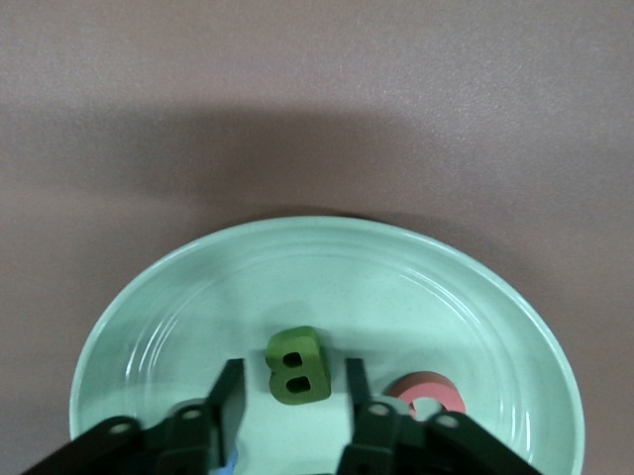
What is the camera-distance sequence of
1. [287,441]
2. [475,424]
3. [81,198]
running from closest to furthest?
[475,424] → [81,198] → [287,441]

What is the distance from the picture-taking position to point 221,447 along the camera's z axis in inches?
4.80

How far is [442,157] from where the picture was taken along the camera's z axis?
0.14 metres

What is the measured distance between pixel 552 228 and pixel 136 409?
18.6 centimetres

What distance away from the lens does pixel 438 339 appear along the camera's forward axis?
6.04 inches

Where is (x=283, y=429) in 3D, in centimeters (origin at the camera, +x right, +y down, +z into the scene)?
(-1.6, 8.6, 17.1)

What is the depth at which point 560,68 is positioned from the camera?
5.04 inches

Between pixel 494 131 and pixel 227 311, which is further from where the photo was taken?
pixel 227 311

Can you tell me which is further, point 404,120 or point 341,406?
point 341,406

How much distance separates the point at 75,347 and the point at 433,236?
0.16 m

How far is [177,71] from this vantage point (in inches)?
5.37

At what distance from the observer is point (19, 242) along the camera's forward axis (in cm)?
15.9

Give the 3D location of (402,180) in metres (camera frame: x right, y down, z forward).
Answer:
(0.031, -0.022, 0.142)

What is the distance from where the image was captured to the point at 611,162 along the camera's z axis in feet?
0.44

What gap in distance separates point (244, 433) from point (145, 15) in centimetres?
17.3

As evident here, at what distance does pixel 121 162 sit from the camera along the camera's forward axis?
147 mm

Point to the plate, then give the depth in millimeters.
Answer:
[296,276], 149 millimeters

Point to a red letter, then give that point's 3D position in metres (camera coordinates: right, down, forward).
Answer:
(429,392), at (0.045, 0.062, 0.155)

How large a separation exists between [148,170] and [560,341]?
0.586 ft
